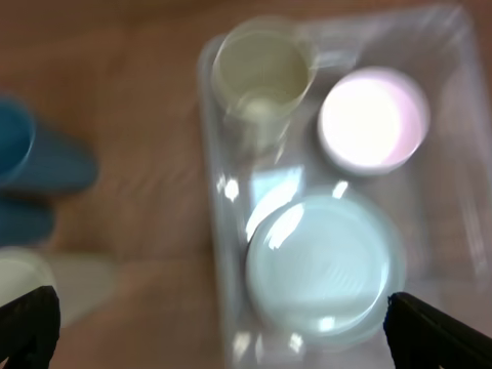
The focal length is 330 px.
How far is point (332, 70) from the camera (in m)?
0.405
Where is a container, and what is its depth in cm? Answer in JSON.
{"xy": [442, 196], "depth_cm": 41.7}
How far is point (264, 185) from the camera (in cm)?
46.3
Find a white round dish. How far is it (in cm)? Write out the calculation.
Position in the image: (325, 256)
Edges: (287, 331), (363, 199)
Span in pixels = sqrt((363 - 287)**2 + (331 - 199)**2) = 152 px
True span ~ 18.8 cm
Distance = focal length * true span / span in pixels = 330 * 18.8 / 152 = 40.8 cm
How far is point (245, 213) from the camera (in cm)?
46.0
